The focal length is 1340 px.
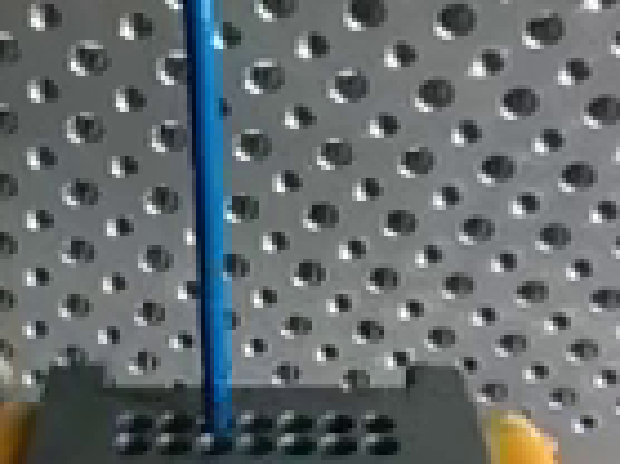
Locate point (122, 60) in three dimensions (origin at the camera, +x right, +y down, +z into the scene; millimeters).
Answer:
(-43, -39, 305)

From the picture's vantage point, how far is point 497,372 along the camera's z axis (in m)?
0.383

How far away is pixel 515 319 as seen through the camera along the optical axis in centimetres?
36.8

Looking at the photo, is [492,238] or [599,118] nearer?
[599,118]

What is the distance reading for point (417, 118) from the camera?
12.58 inches

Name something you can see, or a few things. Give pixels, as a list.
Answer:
- blue cable [202,91]

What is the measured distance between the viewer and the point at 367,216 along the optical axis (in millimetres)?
340

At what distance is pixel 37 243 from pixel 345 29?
0.328 feet

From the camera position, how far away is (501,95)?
31.7 cm

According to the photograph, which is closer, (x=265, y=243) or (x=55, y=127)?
(x=55, y=127)

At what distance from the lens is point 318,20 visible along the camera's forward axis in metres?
0.300

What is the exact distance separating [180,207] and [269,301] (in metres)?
0.042

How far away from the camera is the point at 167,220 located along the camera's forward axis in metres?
0.339

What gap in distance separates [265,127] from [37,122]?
54 mm

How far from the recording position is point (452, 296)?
14.24 inches

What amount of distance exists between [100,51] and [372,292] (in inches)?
3.97

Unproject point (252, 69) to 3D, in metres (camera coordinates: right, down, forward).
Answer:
(-0.013, -0.038, 0.311)
